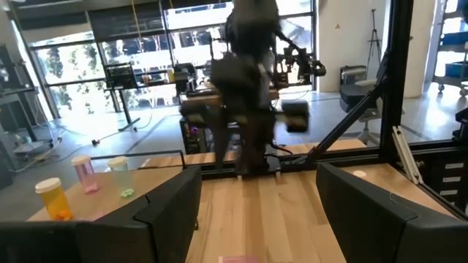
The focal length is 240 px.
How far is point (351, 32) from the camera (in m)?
4.06
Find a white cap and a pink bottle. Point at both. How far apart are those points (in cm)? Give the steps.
White cap: pixel (53, 183), depth ≈ 31.1 cm
Pink bottle: pixel (82, 161), depth ≈ 37.5 cm
Difference across the image ≈ 2.2 cm
Depth difference = 37.5 − 31.1 = 6.4 cm
Straight-line distance = √(difference across the image² + depth difference²) = √(2.2² + 6.4²) = 6.8 cm
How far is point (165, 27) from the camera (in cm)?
403.5
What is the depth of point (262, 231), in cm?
47.0
